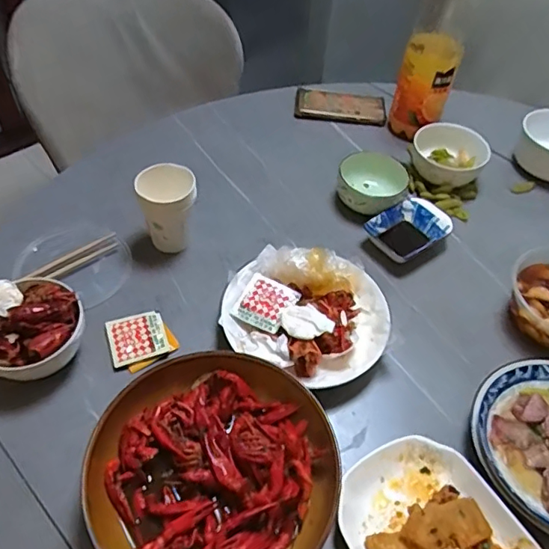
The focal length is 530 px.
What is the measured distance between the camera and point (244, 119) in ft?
3.107

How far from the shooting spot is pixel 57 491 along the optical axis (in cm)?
52.8

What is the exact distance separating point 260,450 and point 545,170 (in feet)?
2.259

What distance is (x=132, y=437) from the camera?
0.528 metres

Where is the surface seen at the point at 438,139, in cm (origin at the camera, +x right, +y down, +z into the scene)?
(27.2, -22.4, 88.3)

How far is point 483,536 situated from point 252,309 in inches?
13.22

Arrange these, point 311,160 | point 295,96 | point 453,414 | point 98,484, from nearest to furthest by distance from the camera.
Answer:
point 98,484, point 453,414, point 311,160, point 295,96

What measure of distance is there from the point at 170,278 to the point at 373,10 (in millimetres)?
1357

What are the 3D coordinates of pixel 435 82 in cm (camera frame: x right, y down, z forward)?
(26.0, -31.0, 85.9)

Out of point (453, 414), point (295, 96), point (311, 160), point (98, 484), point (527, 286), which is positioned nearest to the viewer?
point (98, 484)

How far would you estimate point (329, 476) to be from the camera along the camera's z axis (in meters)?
0.515

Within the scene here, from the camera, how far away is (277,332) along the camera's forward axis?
2.042 feet

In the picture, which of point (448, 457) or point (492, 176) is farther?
point (492, 176)

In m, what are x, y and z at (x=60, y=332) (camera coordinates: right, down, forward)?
(-0.232, 0.063, 0.576)

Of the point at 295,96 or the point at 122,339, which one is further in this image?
the point at 295,96

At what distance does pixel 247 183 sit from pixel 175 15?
0.690 m

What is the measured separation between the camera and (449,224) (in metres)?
0.766

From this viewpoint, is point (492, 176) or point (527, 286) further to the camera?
point (492, 176)

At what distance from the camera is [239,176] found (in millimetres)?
836

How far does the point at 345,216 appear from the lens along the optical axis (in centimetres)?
80.5

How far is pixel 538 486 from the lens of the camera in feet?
1.755

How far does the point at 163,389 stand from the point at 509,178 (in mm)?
692

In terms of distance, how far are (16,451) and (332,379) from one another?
13.52 inches
